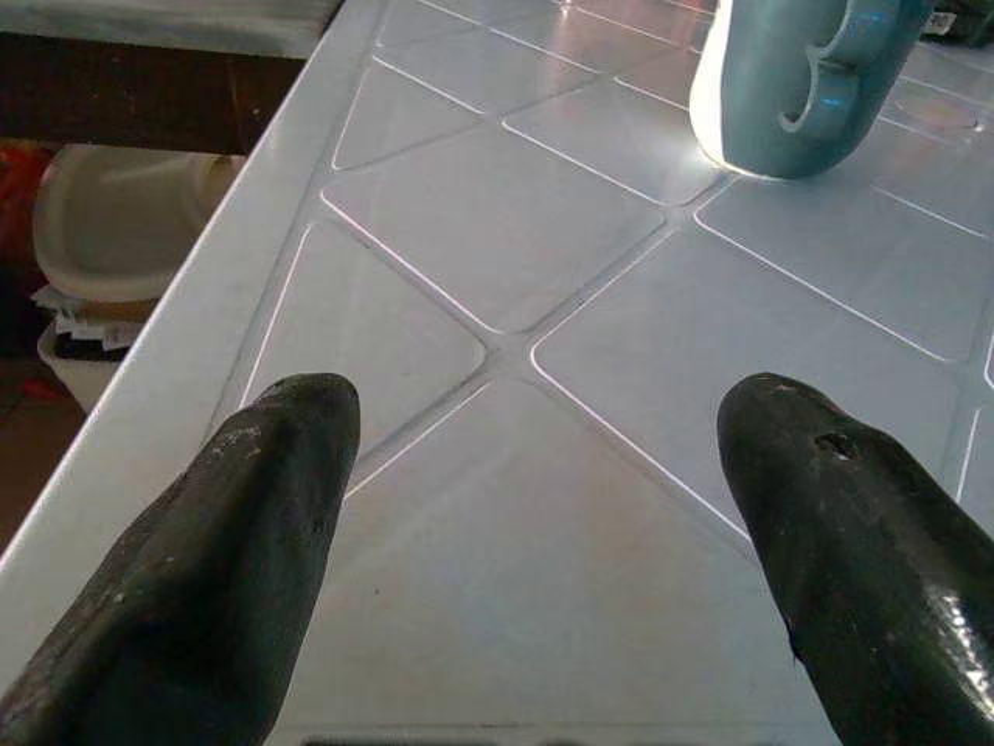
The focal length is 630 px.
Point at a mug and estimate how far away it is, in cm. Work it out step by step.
Location: (808, 80)
Edges: (691, 89), (890, 89)
Span in pixels = 890 - 691 = 199 px
True span ≈ 7.4 cm
Depth = focal length × true span / span in pixels = 630 × 7.4 / 199 = 23.4 cm
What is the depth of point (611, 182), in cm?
24.9
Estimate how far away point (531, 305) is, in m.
0.182
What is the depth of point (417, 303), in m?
0.177
